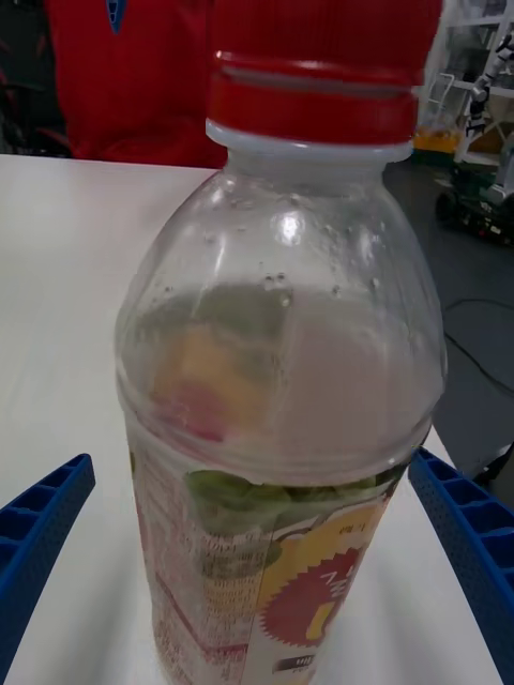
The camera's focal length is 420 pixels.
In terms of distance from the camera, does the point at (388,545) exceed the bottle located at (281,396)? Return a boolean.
true

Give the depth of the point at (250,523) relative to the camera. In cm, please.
7.6cm

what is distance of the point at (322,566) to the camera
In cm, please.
9.0cm

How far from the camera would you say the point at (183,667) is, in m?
0.133m

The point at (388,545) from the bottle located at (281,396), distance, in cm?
18.1cm

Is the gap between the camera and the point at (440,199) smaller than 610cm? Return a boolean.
true

